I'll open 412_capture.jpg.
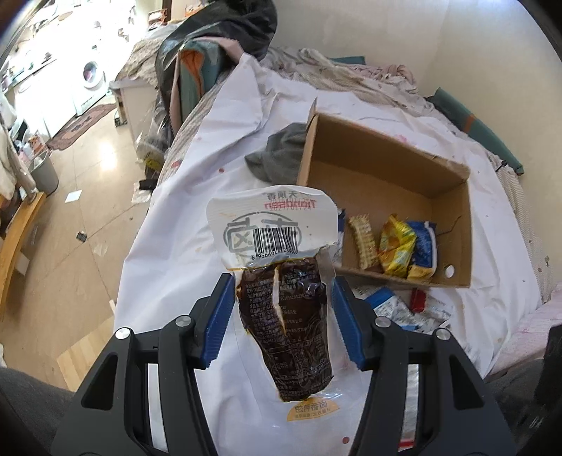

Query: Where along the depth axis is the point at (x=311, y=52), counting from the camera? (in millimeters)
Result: 982 mm
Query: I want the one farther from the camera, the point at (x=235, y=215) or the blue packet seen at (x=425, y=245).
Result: the blue packet seen at (x=425, y=245)
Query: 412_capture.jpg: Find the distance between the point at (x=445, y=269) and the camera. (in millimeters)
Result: 286 mm
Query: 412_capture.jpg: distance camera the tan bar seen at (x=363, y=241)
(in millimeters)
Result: 311 mm
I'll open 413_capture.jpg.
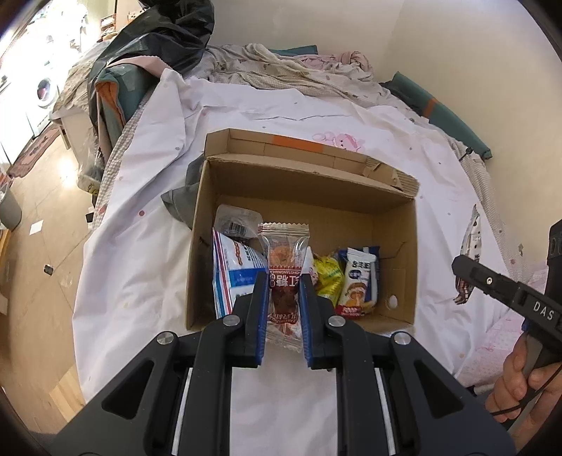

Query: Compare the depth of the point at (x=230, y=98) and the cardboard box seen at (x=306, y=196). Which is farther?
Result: the point at (x=230, y=98)
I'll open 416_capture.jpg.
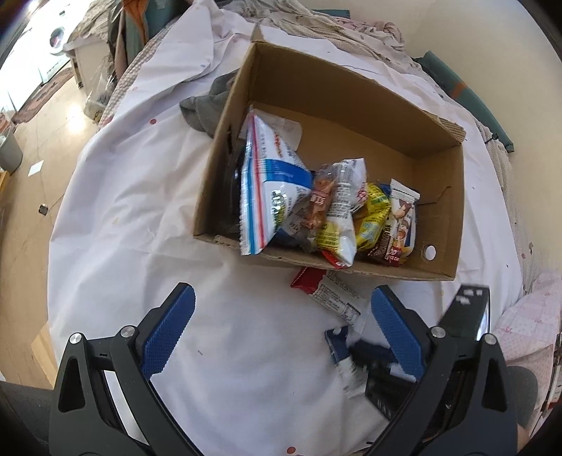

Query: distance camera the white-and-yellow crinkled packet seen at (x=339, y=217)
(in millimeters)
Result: 166 mm
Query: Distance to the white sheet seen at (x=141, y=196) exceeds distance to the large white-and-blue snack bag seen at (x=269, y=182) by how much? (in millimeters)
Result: 63 mm
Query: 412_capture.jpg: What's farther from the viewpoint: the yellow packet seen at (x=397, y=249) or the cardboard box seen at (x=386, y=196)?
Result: the cardboard box
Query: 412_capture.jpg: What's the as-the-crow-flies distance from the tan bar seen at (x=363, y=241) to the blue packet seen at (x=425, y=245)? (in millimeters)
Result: 112 mm
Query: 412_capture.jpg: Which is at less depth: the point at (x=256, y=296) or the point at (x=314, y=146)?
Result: the point at (x=256, y=296)
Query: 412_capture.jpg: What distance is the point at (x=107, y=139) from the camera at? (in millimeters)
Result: 1121 mm
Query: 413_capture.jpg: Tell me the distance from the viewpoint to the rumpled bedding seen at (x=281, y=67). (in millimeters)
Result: 781 mm
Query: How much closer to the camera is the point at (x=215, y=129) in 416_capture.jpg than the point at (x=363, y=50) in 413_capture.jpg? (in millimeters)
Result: 980 mm
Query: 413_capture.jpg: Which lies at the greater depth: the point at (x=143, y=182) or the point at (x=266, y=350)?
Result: the point at (x=143, y=182)
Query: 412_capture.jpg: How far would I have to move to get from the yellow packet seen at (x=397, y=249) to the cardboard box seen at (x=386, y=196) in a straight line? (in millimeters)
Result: 114 mm
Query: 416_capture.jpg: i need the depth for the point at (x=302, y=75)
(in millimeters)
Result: 184 mm
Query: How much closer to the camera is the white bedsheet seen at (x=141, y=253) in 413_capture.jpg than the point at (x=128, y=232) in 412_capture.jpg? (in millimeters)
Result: 488 mm
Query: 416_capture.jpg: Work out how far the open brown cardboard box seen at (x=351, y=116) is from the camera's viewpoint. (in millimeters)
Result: 238 mm
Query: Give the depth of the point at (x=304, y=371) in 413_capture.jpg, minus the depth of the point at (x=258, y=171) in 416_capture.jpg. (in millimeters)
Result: 96 mm
